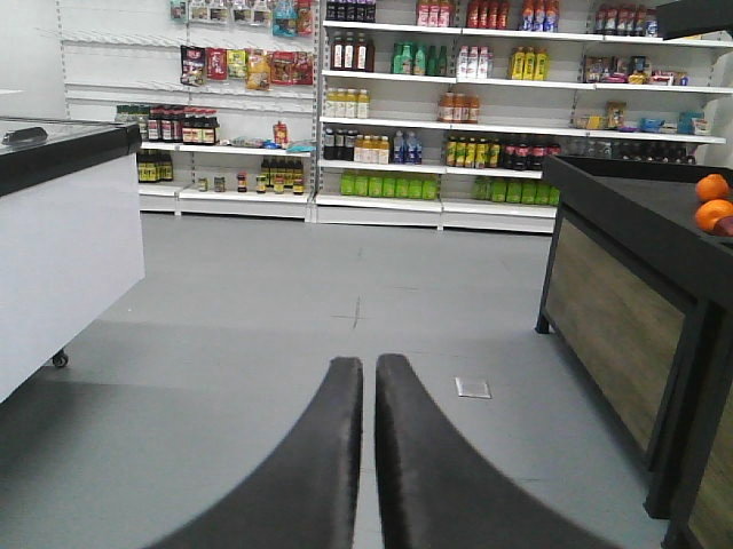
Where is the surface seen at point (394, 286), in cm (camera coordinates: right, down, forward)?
(16.7, 15.9, 288.5)

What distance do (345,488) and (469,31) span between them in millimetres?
3993

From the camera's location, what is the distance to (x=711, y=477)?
1.170 metres

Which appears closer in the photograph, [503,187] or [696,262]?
[696,262]

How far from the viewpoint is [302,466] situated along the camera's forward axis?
7.7cm

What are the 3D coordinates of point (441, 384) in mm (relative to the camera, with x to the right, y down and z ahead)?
(281, 458, 2002)

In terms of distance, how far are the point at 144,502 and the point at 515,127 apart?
3.269 meters

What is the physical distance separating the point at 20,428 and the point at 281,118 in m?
2.928

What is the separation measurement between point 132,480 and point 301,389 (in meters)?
0.606

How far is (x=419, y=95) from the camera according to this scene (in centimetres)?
405.3

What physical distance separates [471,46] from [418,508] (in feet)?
13.750

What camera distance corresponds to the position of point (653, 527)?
1403 millimetres

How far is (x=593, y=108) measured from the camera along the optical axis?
13.192 ft

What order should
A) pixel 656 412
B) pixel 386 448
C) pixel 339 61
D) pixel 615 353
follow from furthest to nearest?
pixel 339 61 > pixel 615 353 > pixel 656 412 > pixel 386 448

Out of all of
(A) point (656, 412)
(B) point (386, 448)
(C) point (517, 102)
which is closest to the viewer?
(B) point (386, 448)

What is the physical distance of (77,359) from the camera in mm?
2046

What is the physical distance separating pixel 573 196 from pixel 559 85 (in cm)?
217.0

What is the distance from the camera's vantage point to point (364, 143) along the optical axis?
12.765ft

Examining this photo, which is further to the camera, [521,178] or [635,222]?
[521,178]

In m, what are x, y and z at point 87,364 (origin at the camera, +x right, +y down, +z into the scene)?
(-0.962, 0.384, 2.015)

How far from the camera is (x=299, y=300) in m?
2.662

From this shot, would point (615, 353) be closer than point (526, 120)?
Yes

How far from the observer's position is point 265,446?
1.629 m
